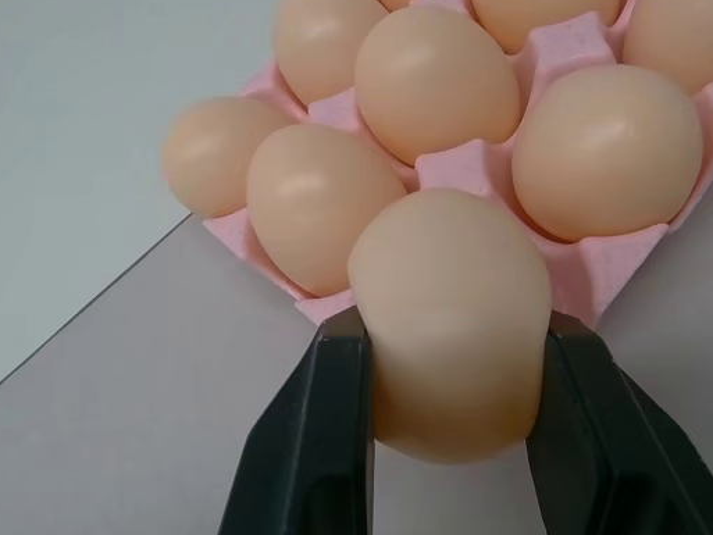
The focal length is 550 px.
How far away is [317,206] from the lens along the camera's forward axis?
12.4 cm

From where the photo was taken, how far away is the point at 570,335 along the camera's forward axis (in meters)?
0.081

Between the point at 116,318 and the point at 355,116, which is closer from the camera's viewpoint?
the point at 355,116

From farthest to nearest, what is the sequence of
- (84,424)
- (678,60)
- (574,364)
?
(84,424)
(678,60)
(574,364)

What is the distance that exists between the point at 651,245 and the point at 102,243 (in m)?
0.188

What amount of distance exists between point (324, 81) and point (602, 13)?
3.05 inches

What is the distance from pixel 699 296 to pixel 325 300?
88 millimetres

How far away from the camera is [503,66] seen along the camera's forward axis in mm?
137

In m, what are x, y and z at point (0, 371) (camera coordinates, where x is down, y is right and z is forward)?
(0.036, -0.122, 0.193)

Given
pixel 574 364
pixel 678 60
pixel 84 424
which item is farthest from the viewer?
pixel 84 424

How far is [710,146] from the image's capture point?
0.376 feet

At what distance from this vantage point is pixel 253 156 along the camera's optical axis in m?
0.136

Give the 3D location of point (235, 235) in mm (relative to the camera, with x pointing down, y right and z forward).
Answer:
(-8, -31, 145)

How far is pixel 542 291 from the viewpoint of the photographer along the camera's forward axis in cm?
9.0

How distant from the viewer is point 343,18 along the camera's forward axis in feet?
0.534

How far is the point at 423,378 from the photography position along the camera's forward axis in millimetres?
77

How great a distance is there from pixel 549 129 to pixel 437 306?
56mm

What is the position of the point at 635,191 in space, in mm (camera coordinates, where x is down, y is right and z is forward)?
(-15, 54, 104)

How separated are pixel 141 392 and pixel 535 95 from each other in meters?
0.138

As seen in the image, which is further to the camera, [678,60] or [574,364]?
[678,60]

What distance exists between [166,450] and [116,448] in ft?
0.059

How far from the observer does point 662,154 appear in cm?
10.3
